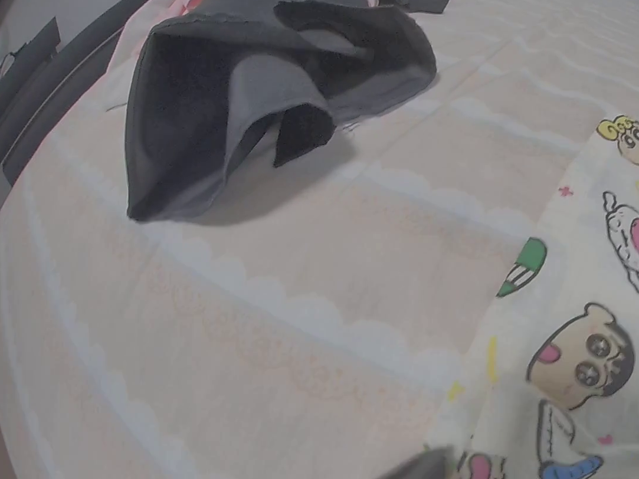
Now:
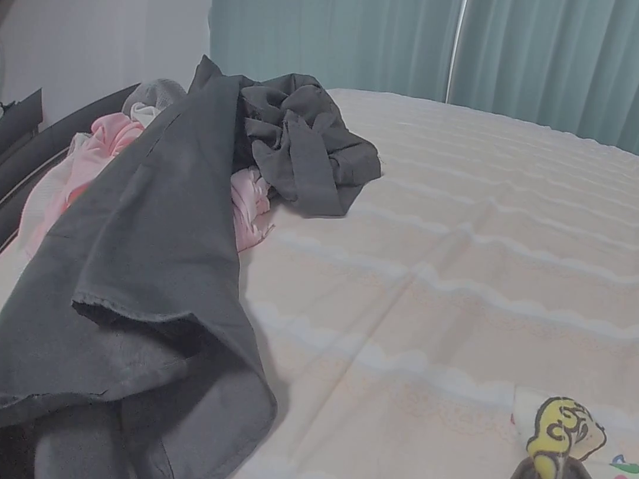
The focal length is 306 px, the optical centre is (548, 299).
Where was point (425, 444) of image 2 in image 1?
[532, 102]
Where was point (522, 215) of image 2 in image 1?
[583, 29]
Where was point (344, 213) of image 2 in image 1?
[441, 12]
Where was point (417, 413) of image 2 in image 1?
[525, 91]
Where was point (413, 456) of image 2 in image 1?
[525, 105]
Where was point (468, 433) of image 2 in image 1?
[558, 103]
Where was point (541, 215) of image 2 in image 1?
[598, 32]
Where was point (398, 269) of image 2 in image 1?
[497, 38]
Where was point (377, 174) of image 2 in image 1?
out of view
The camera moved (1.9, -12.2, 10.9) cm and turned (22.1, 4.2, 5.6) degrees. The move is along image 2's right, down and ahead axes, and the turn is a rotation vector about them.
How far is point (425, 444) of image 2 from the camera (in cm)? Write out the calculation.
In image 1: (532, 102)
Lens distortion: too large to triangulate
Estimated depth ≈ 12.7 cm
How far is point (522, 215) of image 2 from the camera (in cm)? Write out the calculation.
In image 1: (583, 29)
Lens distortion: too large to triangulate
Estimated depth ≈ 33.6 cm
